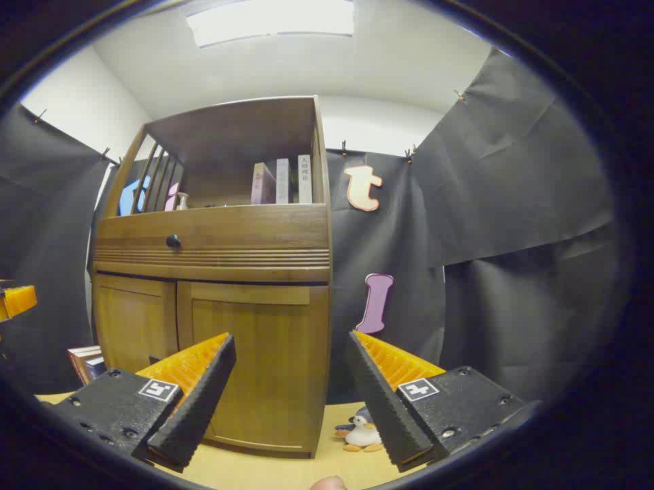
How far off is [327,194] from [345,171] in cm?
86.7

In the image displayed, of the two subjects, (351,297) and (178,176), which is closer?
(178,176)

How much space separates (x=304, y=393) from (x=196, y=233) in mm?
395

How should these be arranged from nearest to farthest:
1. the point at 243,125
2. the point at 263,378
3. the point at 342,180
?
1. the point at 263,378
2. the point at 243,125
3. the point at 342,180

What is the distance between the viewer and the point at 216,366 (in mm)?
93

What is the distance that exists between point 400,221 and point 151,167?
1201mm

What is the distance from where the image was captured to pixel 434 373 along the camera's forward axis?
0.082 meters

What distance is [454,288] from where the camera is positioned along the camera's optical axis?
83.0cm

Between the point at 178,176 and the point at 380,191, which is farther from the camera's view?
the point at 380,191

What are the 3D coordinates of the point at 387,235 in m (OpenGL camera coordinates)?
(0.310, 0.053, -1.078)

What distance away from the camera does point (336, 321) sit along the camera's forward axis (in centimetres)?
96.0

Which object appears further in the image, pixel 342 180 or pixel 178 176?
pixel 342 180

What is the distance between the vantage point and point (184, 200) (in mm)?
688

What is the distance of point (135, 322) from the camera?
11.31 inches

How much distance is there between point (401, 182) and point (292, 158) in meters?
0.719

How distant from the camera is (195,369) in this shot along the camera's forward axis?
0.081 metres

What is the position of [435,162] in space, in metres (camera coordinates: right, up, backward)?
(0.556, 0.457, -0.920)

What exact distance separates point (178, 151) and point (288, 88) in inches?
60.79

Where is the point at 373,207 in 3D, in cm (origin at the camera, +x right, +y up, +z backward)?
(25.0, 22.3, -112.1)

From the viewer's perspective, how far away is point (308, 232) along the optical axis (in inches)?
15.18

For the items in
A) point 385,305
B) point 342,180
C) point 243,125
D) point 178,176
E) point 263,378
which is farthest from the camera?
point 342,180

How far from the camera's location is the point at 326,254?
377mm

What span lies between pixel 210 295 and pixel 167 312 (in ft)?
0.340
